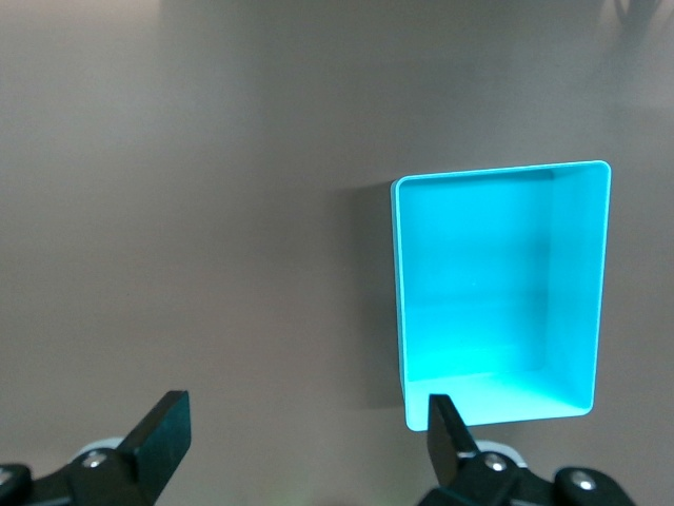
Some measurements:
- Should the hand be moved left or right to match up with the box seen at (499, 248)? Reply in plain English.
- In this image, the box seen at (499, 248) sits on the gripper's right.
- From the tips of the fingers, how far forward along the approach axis is the box seen at (499, 248)? Round it. Reply in plain English.
- The box seen at (499, 248) lies ahead of the gripper tips, along the gripper axis, by 37 cm.
